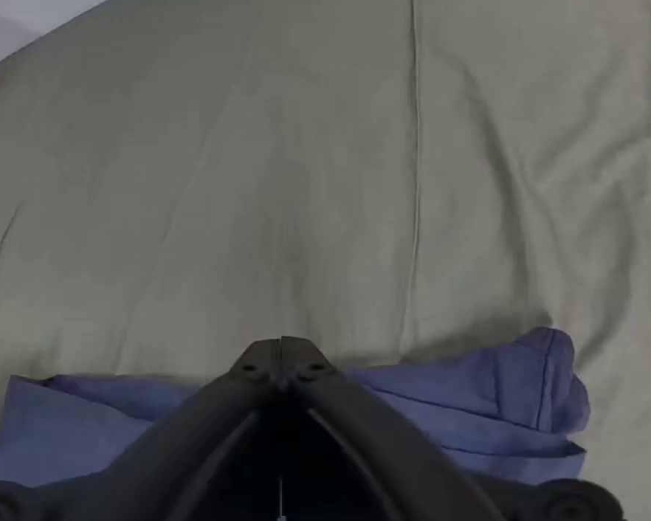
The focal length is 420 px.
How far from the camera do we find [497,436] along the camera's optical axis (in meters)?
0.217

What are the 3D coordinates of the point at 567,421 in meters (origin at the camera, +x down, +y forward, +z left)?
(0.100, 0.214, -0.142)

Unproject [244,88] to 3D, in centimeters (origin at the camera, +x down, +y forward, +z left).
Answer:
(-19.6, 44.3, 9.1)

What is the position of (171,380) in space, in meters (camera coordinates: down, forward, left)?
(0.096, 0.302, 0.114)

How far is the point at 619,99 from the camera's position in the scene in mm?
310

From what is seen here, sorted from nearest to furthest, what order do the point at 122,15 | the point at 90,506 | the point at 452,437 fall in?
the point at 90,506, the point at 452,437, the point at 122,15

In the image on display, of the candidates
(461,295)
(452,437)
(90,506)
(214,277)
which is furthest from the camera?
(214,277)

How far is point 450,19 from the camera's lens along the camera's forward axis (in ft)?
1.354

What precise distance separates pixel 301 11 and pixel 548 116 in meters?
0.359

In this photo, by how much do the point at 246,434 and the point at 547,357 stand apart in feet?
0.683

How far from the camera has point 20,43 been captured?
849mm

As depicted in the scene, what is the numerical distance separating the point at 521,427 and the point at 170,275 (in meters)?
0.290

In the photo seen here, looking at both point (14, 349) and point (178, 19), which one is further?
point (178, 19)

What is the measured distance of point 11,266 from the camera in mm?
411

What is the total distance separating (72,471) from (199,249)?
0.697 ft

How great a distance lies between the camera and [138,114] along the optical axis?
480 mm

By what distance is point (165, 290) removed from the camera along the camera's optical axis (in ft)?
1.121

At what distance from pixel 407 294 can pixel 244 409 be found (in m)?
0.219

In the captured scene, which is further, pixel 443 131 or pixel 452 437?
pixel 443 131

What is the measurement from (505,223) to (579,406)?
14.0 cm

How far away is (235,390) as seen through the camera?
0.089m

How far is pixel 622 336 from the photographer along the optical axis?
0.776ft

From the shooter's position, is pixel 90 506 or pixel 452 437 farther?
pixel 452 437
